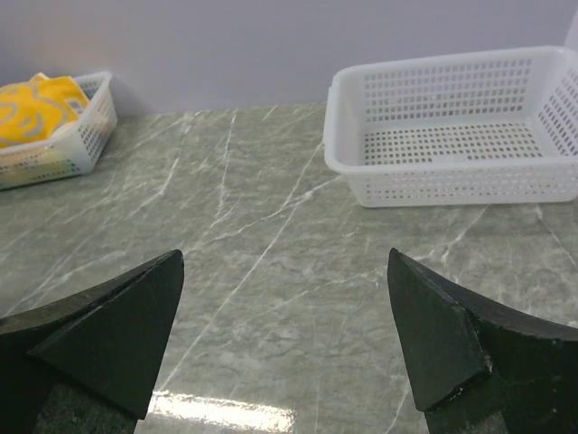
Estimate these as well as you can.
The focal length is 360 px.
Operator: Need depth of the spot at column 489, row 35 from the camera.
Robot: 58.9 centimetres
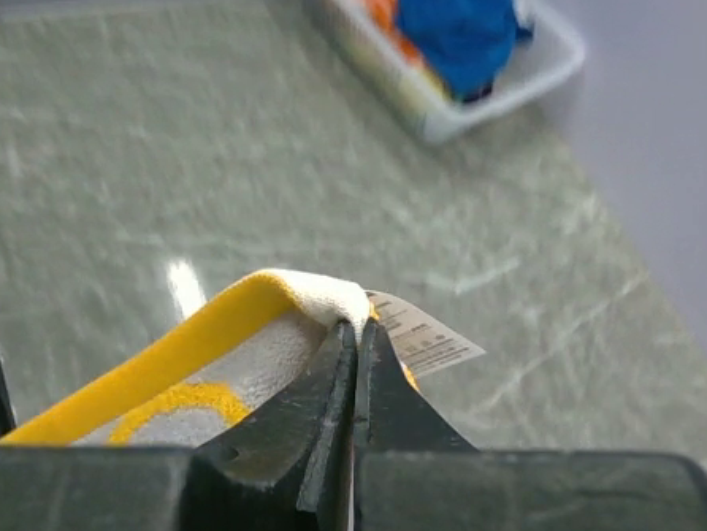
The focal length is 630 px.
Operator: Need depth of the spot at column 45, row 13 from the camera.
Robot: 72.9 centimetres
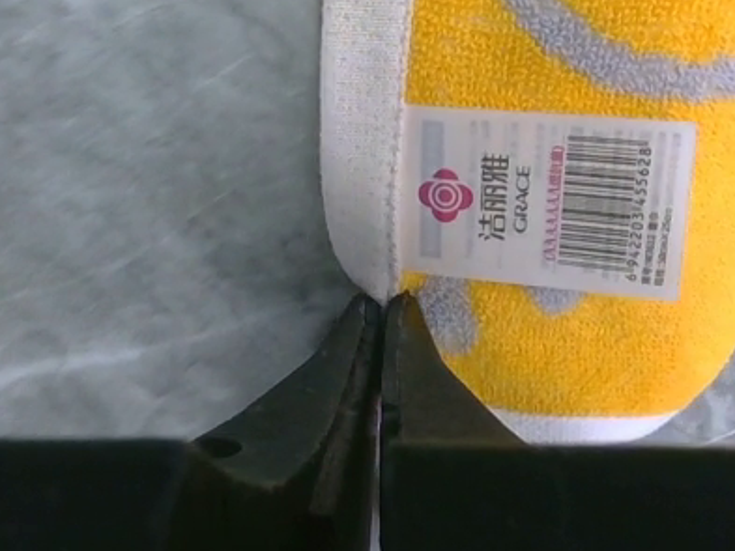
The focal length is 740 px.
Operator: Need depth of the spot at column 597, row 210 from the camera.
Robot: 13.9 centimetres
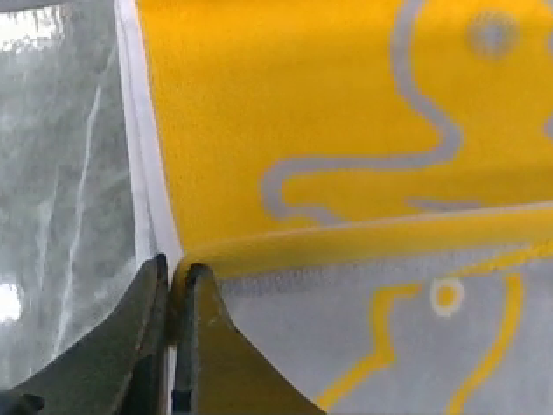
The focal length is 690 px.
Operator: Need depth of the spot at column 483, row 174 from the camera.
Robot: 27.5 centimetres
